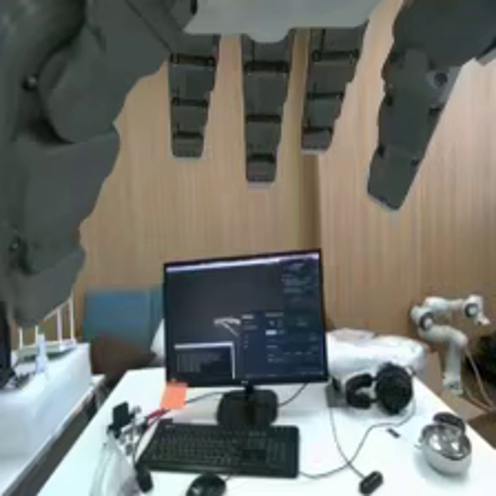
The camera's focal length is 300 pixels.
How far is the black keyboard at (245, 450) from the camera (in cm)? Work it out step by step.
Real size: about 42.5 cm
Edges: (150, 445), (298, 453)
Size in pixels = sqrt((298 - 150)^2 + (453 - 445)^2) = 148 px
Distance from the camera = focal length * real size / size in pixels = 300 * 42.5 / 148 = 86.1 cm
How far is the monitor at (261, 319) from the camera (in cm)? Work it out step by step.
Real size: about 52.6 cm
Edges: (166, 326), (323, 316)
Size in pixels = sqrt((323 - 166)^2 + (326 - 316)^2) = 157 px
Distance from the camera = focal length * real size / size in pixels = 300 * 52.6 / 157 = 100.5 cm
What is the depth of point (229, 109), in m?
2.653
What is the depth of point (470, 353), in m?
2.665
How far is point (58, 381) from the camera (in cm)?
104.3
